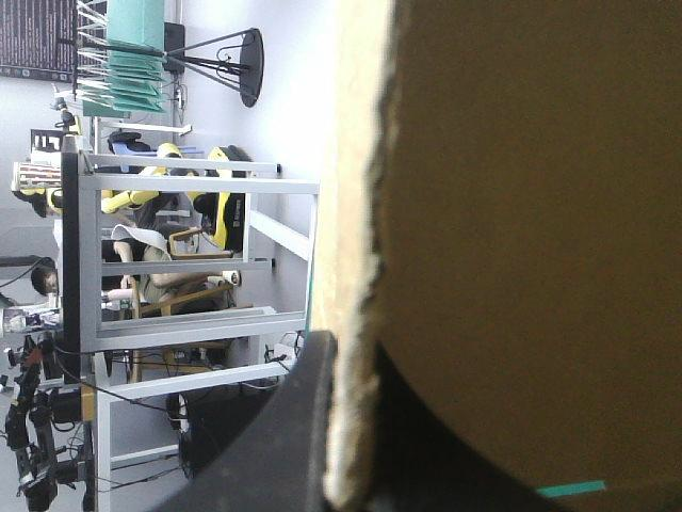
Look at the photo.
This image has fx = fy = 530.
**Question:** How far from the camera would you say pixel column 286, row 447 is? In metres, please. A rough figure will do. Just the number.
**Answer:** 0.07

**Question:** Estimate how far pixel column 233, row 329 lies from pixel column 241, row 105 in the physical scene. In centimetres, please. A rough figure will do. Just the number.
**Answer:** 196

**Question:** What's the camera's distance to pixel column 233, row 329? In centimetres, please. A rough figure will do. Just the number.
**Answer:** 222

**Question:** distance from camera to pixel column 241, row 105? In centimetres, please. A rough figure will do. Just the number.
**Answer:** 368

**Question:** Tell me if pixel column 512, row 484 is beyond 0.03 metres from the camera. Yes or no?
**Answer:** yes

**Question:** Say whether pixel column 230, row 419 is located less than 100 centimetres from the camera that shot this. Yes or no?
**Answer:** no

